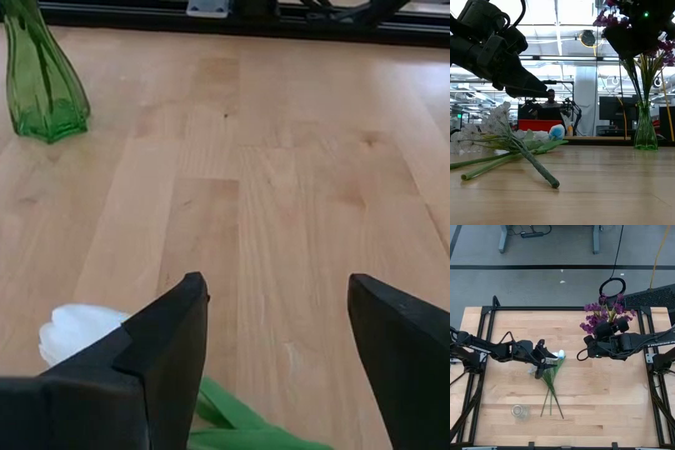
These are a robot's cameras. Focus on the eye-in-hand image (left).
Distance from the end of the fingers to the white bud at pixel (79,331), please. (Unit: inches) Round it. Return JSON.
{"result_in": 4}

